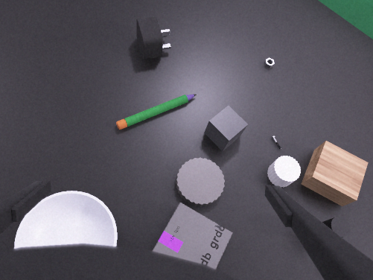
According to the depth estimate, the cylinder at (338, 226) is 37.1cm from the camera.
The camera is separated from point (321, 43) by 54.8cm.
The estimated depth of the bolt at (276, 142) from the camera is 45.9cm.
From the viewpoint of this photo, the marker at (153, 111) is 44.5cm away.
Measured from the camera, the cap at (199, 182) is 41.2cm away.
